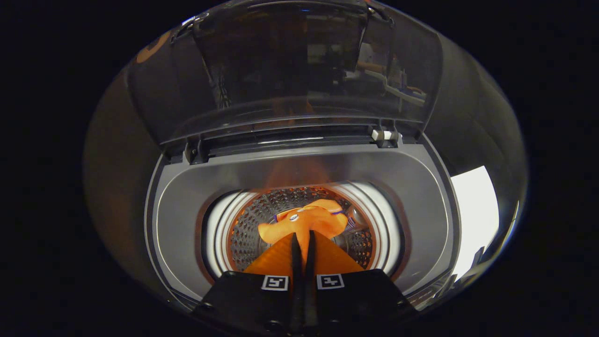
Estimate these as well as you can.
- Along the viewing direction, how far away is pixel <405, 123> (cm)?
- about 15.0 centimeters
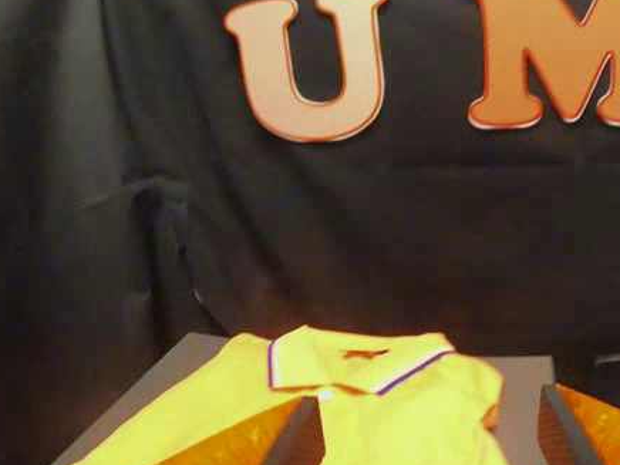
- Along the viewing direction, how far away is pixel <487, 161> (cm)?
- about 70.1 centimeters
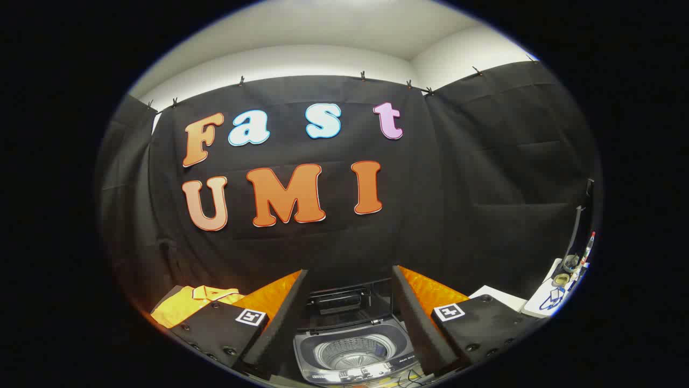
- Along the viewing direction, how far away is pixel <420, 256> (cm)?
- about 104.4 centimeters
